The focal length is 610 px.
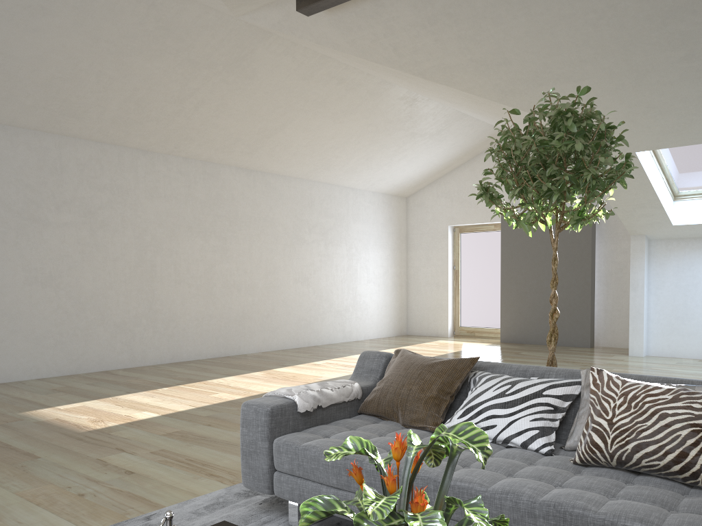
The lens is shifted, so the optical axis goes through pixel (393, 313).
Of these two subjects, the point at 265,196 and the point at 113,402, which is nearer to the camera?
the point at 113,402

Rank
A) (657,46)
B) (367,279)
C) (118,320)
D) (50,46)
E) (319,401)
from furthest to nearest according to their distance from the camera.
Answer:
(367,279), (118,320), (50,46), (657,46), (319,401)

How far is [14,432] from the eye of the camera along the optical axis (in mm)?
4379

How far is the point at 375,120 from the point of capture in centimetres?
883

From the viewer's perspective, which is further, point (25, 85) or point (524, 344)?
point (524, 344)

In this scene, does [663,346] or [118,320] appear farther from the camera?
[663,346]

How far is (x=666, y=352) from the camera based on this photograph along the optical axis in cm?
857

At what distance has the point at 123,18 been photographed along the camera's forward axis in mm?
5586

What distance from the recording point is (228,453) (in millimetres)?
3809

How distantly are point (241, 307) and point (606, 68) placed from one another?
19.3 ft

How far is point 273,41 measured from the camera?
21.4 feet

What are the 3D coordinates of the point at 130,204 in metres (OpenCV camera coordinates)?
(-3.30, -1.37, 7.64)

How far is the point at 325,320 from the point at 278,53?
4.81m

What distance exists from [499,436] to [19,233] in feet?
20.7

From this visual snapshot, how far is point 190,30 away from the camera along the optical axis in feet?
19.6

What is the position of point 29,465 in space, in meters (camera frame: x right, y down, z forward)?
(-2.14, 0.90, 3.58)

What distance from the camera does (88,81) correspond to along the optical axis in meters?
6.26

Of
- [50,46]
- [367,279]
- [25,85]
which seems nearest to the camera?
[50,46]

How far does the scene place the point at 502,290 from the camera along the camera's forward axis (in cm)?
1069

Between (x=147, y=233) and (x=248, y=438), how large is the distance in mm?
5953

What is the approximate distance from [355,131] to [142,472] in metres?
6.63

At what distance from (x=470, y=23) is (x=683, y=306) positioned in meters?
5.13

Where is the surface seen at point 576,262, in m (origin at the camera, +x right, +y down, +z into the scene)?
(2.96, -0.82, 9.85)
